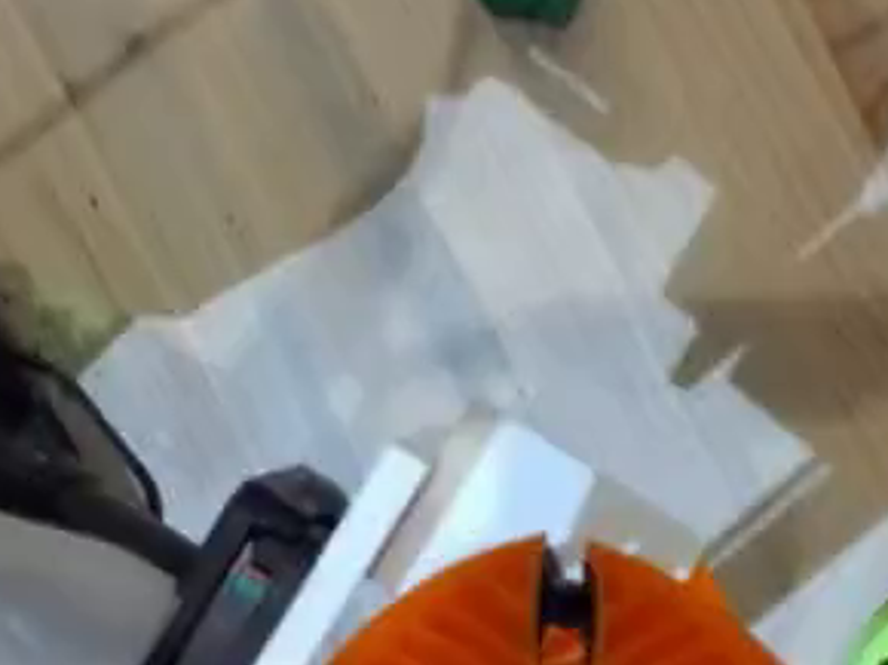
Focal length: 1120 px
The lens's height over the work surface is 15.1 in.
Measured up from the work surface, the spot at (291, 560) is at 7.2 in.
